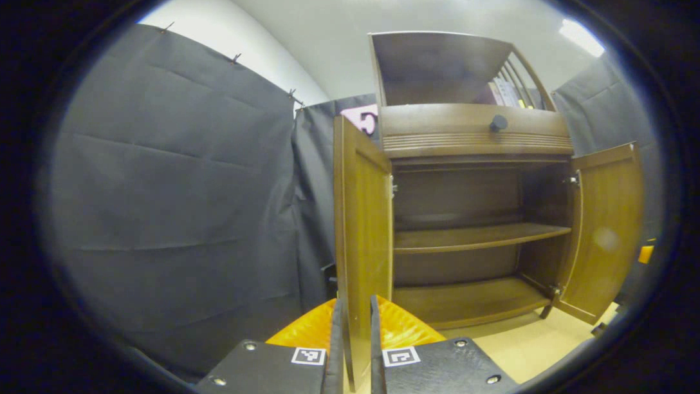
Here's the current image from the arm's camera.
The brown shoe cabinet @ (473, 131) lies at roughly 17.0 inches from the camera.
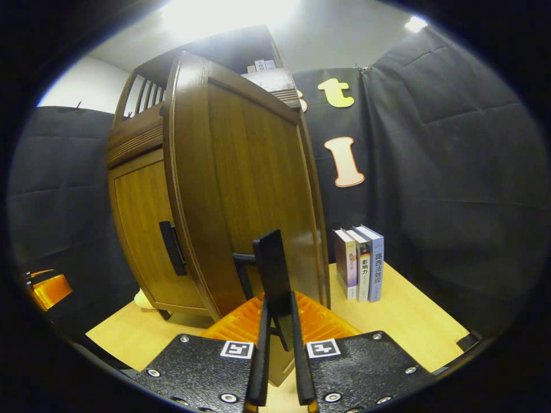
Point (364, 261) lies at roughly 18.3 inches from the camera.
